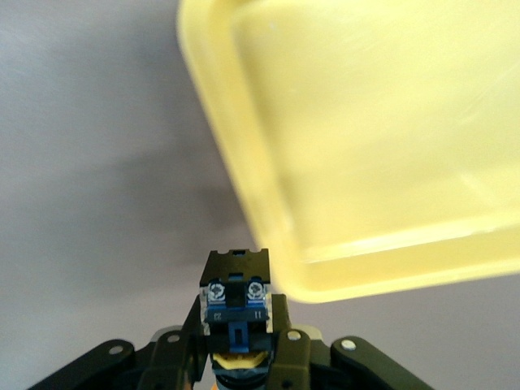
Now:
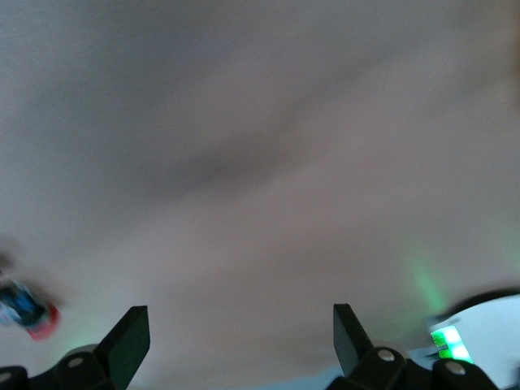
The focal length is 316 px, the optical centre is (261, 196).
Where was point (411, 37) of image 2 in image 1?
[170, 213]
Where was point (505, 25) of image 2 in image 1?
[230, 222]
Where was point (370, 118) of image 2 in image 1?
[155, 255]
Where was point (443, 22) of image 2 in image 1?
[188, 210]
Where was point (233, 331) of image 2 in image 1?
out of view
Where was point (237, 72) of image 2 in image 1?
[55, 205]
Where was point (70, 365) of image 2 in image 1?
on the gripper
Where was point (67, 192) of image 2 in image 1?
out of view
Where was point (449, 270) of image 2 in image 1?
out of view
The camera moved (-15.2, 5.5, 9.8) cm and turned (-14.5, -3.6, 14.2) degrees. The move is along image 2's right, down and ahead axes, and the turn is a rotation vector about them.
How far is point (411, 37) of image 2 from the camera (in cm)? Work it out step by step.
Match in image 1: (170, 213)
Lens distortion: small
With the camera's turn undone = (170, 213) rotated by (14.5, 3.6, -14.2) degrees = (187, 153)
Shift in x = 187 - 411 = -224 px
Pixels from centre = 187 - 261 = -74 px
Depth = (focal length * move right - pixels from centre * move ahead) / shift = (316 * (-15.2) - (-74) * 9.8) / (-224) = (-4803.2 - (-725.2)) / (-224) = -4078 / (-224) = 18.2 cm
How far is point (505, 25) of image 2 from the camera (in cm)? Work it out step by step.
Match in image 1: (230, 222)
Lens distortion: small
With the camera's turn undone = (230, 222) rotated by (14.5, 3.6, -14.2) degrees = (247, 147)
Shift in x = 247 - 505 = -258 px
Pixels from centre = 247 - 261 = -14 px
Depth = (focal length * move right - pixels from centre * move ahead) / shift = (316 * (-15.2) - (-14) * 9.8) / (-258) = (-4803.2 - (-137.2)) / (-258) = -4666 / (-258) = 18.1 cm
